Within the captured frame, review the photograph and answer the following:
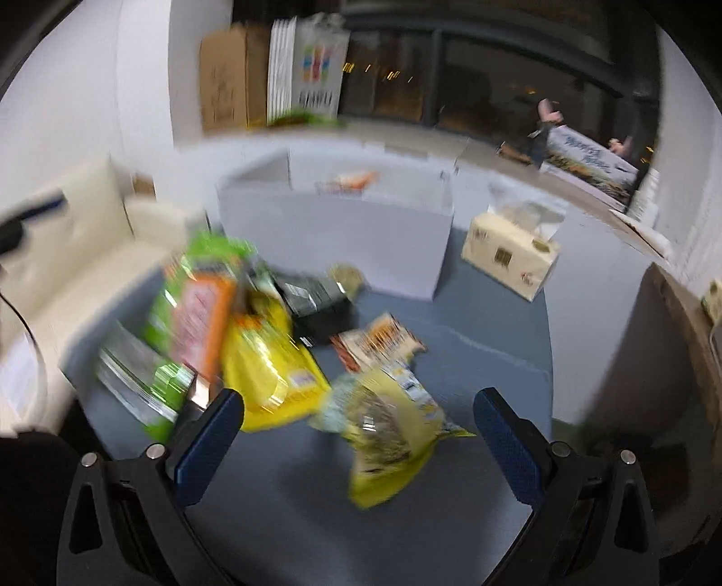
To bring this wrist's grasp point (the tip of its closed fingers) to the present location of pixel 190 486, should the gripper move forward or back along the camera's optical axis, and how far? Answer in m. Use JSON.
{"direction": "back", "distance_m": 0.071}

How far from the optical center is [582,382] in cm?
54.5

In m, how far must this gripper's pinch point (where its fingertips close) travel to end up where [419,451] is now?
0.079

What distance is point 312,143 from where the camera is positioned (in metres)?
0.511

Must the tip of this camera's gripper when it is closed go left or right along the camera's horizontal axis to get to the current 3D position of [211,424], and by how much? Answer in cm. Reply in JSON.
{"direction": "left", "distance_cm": 5.0}

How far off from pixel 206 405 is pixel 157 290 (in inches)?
8.65

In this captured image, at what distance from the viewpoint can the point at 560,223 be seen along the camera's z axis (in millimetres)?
282

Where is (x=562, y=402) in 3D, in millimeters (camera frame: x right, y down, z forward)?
(609, 267, 620)

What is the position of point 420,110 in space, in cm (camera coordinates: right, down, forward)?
(23.7, -74.0, 80.2)

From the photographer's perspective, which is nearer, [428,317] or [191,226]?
[428,317]

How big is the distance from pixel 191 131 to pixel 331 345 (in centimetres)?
98.1

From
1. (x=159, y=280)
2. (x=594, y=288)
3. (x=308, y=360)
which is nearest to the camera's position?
(x=308, y=360)

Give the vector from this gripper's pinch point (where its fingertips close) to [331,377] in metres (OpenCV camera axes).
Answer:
(-0.023, 0.023, 0.117)

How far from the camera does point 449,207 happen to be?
0.288 metres

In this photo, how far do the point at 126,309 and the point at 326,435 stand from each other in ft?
1.064

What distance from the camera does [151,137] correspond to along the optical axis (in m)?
0.691

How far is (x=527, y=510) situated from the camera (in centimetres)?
15.1

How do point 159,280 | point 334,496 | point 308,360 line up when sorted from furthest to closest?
point 159,280, point 308,360, point 334,496

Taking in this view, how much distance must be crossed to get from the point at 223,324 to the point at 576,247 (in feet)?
1.882

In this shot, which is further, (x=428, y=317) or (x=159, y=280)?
(x=159, y=280)

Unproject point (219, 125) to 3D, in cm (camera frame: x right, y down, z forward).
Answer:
(-46.4, -63.9, 70.8)

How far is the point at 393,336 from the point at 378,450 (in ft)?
0.401

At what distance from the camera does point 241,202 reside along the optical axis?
29.4 centimetres

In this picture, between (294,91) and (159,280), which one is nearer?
(159,280)

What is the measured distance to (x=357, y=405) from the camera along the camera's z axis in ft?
0.557

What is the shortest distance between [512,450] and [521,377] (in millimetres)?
222

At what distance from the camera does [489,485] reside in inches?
6.82
